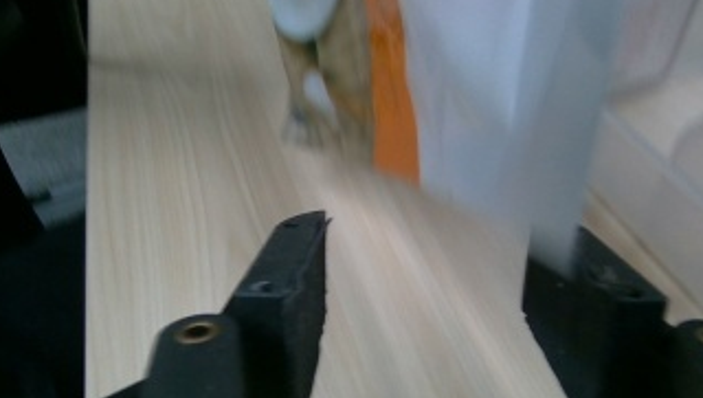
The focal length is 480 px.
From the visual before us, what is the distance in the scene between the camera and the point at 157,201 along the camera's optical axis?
0.26 metres

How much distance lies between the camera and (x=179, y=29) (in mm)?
373

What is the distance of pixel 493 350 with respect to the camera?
0.17 m

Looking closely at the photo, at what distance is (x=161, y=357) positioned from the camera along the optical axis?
2.48 inches

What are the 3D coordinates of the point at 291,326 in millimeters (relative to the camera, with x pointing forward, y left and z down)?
(72, 9, 19)

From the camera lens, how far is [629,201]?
0.18 m

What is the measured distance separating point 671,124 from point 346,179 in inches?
6.52

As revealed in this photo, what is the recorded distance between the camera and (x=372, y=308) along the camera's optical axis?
0.637 ft

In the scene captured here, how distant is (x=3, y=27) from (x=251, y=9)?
16.4 centimetres

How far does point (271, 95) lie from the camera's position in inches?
11.81

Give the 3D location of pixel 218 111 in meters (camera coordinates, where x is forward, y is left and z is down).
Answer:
(0.299, 0.081, -0.054)

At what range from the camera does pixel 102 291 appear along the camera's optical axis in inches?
8.81

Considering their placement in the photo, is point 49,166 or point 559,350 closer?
point 559,350

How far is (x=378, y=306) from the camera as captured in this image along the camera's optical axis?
194 mm

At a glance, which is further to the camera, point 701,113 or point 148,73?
point 148,73

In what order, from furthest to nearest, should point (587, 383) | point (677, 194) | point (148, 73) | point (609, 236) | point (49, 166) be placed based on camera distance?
point (49, 166)
point (148, 73)
point (609, 236)
point (677, 194)
point (587, 383)

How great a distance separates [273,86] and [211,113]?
4.1 centimetres

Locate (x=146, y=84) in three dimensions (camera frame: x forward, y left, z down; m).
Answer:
(0.331, 0.137, -0.076)

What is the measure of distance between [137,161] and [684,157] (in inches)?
11.26

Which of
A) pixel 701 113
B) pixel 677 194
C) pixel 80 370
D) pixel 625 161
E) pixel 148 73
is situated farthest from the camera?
pixel 148 73

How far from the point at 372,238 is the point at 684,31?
0.597ft

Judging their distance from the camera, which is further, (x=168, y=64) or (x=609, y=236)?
(x=168, y=64)
